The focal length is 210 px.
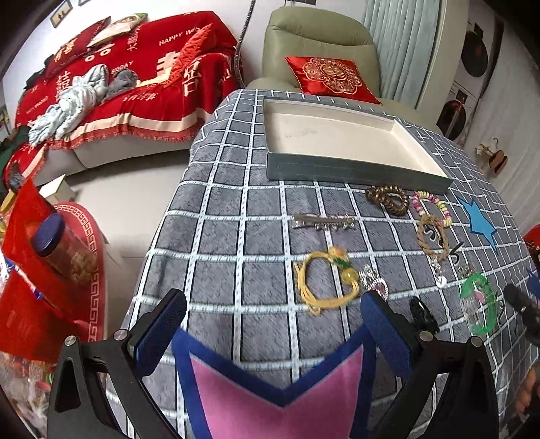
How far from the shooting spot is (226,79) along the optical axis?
690mm

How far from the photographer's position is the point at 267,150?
0.653ft

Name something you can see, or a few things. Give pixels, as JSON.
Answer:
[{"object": "yellow cord bracelet", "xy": [325, 282]}]

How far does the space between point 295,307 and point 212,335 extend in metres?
0.063

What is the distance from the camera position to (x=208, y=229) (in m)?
0.182

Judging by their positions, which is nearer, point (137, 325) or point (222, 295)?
point (137, 325)

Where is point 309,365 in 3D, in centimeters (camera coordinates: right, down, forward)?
(2.5, 9.1, 11.9)

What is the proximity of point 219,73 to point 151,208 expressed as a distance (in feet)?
2.312

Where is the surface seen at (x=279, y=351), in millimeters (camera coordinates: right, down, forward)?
(5, 81, 124)

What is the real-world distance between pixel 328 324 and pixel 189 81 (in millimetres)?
935

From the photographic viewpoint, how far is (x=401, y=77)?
2.839 ft

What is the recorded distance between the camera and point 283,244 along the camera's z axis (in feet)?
0.586

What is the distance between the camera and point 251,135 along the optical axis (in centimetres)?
29.4

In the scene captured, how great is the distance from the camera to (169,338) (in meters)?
0.082

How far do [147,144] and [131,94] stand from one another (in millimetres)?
335

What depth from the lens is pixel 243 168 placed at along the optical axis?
239 millimetres

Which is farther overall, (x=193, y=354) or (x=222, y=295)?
(x=222, y=295)

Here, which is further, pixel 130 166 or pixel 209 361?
pixel 130 166
